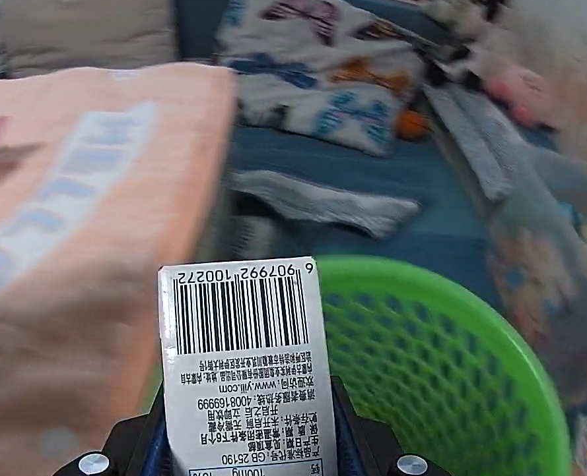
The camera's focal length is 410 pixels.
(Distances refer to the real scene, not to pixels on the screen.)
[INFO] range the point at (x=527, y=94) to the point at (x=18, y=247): 108 centimeters
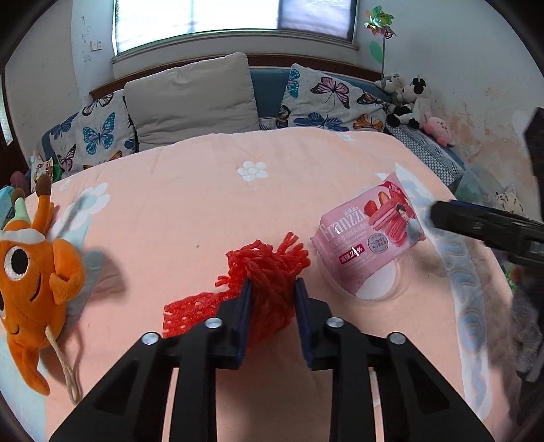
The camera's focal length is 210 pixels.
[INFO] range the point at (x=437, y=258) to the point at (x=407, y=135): 106 centimeters
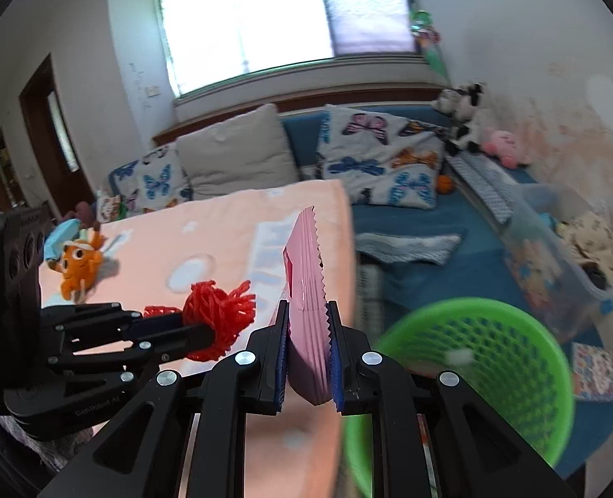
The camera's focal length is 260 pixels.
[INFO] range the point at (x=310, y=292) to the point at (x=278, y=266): 30 centimeters
